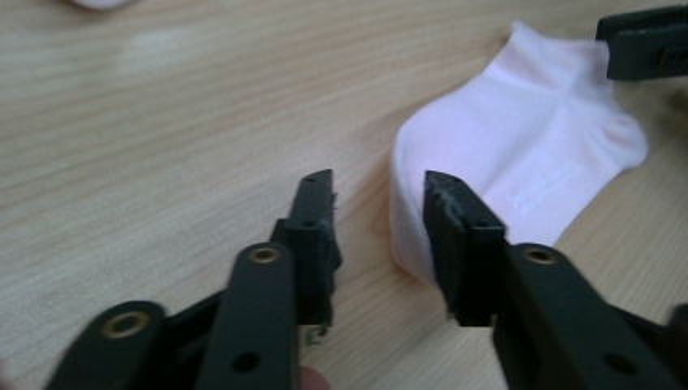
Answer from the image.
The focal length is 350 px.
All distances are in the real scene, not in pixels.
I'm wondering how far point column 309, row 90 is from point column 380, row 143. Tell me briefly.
approx 1.4 in
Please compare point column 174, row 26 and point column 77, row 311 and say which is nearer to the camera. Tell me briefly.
Point column 77, row 311, by the look of it.
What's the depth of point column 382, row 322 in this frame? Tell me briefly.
Roughly 4.2 in.
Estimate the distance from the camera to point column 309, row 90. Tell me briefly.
5.4 in.
